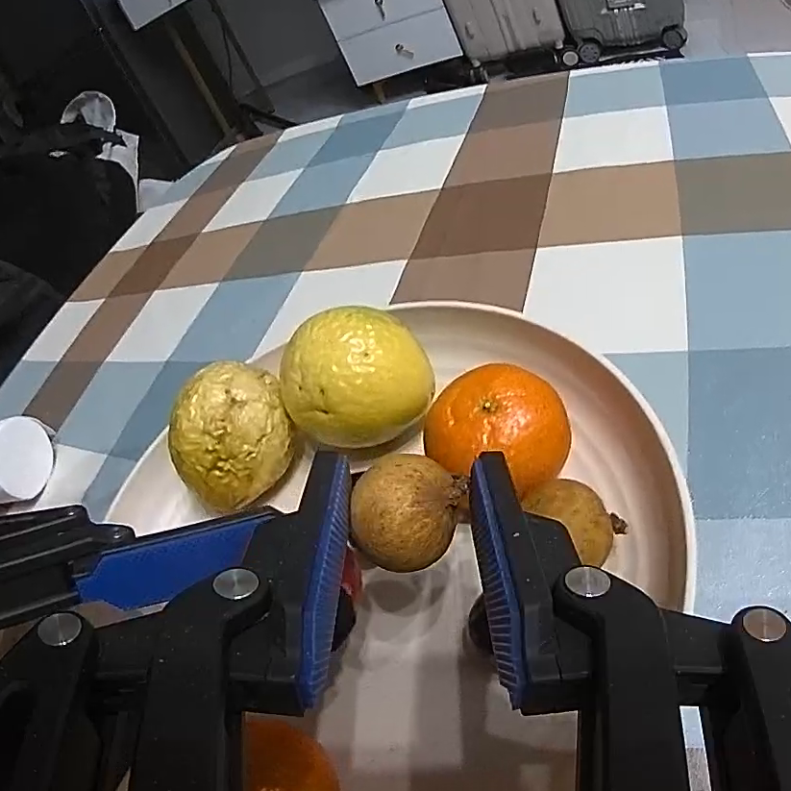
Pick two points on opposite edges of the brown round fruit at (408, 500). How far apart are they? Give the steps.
True size ~ 2.7 cm
Endpoints: (376, 565), (430, 458)
Apparent size = sqrt((430 - 376)**2 + (565 - 458)**2) = 120 px
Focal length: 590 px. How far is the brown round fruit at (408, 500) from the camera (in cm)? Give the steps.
Distance from the camera = focal length * true size / apparent size = 590 * 2.7 / 120 = 13.3 cm
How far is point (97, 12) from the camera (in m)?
1.667
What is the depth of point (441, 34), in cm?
164.5
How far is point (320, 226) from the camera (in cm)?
36.6
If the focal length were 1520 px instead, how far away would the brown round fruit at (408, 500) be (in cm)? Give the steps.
Distance from the camera = focal length * true size / apparent size = 1520 * 2.7 / 120 = 34.2 cm
